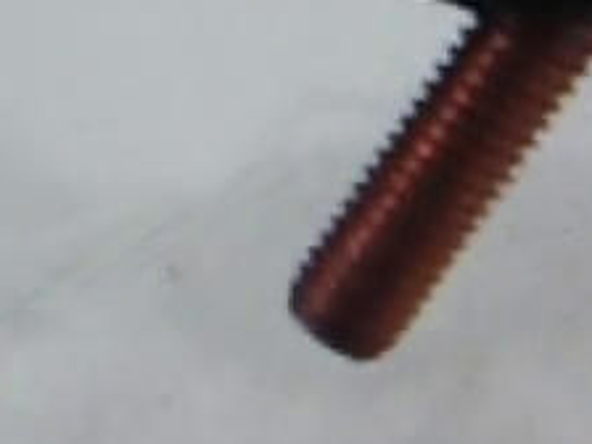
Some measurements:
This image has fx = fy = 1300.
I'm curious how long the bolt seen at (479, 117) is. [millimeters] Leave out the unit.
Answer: 25
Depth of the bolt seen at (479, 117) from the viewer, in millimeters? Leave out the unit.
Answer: 79
